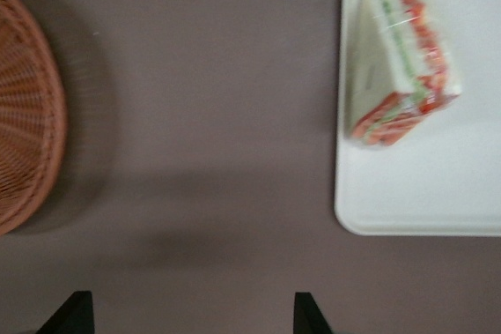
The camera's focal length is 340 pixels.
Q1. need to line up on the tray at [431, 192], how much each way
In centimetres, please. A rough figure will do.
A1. Right by 23 centimeters, up by 2 centimeters.

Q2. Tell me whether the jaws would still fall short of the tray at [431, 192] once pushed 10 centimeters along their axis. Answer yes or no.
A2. Yes.

